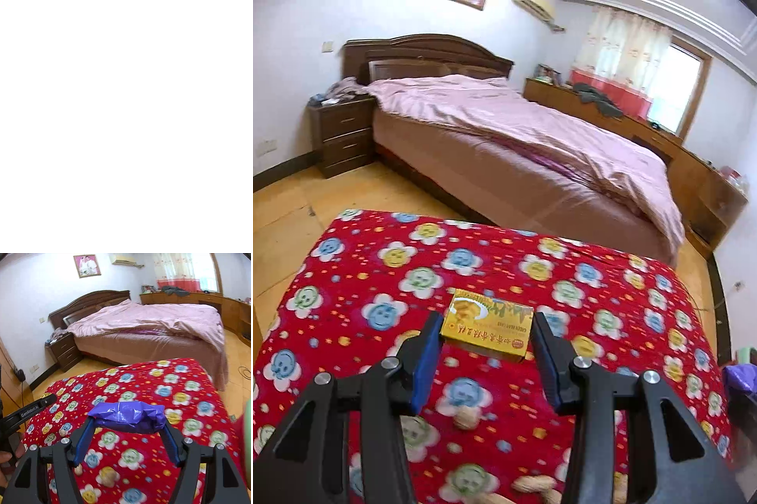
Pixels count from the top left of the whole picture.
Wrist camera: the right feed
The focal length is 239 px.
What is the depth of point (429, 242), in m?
0.274
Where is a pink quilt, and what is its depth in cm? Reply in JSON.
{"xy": [532, 128], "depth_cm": 95.5}
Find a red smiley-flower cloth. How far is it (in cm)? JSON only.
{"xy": [400, 279], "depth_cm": 22.9}
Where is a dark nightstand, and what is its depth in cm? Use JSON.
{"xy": [346, 136], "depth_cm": 122.7}
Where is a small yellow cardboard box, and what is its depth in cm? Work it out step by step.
Position in the image: (489, 324)
Edge pixels: (445, 311), (529, 334)
Apparent size = √((529 − 445)² + (334 − 311)²) = 87 px
Physical size ≈ 4.1 cm
Depth = focal length × physical size / apparent size = 239 × 4.1 / 87 = 11.3 cm
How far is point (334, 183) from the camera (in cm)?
127.7
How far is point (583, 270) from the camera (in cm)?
29.6
